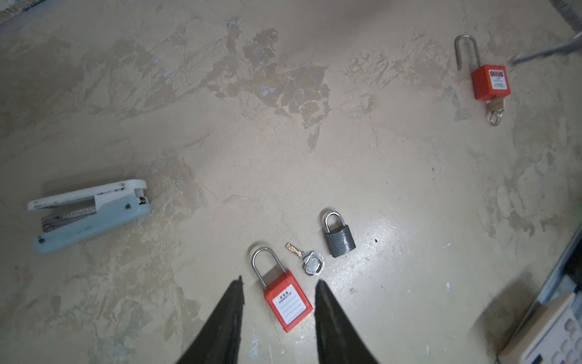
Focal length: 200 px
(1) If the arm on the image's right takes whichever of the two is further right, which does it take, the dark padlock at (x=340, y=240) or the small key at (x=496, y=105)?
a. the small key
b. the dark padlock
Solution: a. the small key
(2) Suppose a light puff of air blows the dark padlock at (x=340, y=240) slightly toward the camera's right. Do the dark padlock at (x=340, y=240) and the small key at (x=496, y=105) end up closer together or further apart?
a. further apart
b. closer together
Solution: b. closer together
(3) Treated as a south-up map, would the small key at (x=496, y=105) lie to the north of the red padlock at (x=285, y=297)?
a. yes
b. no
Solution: b. no
